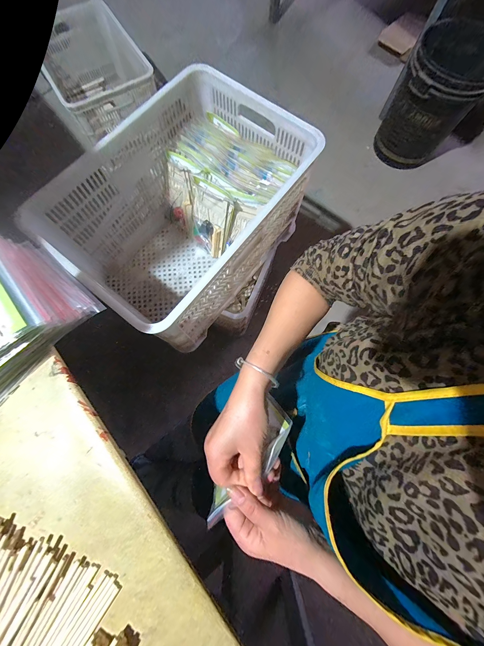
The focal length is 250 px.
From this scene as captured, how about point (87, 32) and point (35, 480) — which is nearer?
point (35, 480)

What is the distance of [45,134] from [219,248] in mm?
1251

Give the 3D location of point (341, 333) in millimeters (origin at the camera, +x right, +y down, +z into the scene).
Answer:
(141, 15, 348)

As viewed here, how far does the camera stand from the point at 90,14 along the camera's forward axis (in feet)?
3.92

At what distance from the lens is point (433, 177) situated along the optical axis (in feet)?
5.02

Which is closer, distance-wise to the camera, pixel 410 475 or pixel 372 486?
pixel 410 475

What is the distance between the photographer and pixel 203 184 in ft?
2.27

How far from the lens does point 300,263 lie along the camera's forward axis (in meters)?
0.35

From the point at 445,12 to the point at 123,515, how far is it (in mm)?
2079

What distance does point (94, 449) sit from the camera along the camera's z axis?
31.6cm

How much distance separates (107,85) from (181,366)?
1707 millimetres

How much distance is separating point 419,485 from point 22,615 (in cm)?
42.0

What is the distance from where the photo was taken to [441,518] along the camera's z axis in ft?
0.58

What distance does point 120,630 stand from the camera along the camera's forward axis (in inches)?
10.56

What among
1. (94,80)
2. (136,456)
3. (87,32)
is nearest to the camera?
(136,456)

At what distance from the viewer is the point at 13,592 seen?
265 millimetres

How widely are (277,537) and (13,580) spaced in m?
0.29

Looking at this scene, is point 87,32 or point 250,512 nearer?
point 250,512

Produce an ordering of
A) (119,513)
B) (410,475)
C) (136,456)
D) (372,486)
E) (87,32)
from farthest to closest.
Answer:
(87,32), (136,456), (119,513), (372,486), (410,475)

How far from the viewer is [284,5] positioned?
164.2 centimetres

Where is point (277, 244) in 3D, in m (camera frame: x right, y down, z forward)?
(0.114, -0.256, 0.800)

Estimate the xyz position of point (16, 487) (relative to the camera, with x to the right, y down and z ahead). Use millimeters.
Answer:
(-280, 205, 306)

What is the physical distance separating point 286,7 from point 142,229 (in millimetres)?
2064
